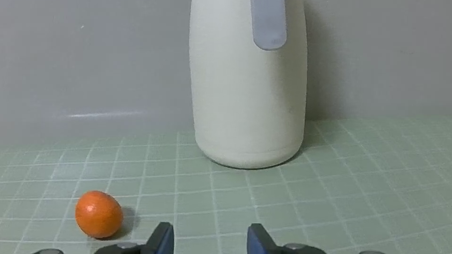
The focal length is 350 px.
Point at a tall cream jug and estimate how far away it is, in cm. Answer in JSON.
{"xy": [248, 63], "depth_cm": 32.0}
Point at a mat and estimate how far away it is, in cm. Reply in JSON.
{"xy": [409, 205], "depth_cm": 29.9}
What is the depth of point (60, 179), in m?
0.377
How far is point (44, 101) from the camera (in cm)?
47.4
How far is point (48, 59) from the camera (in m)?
0.448
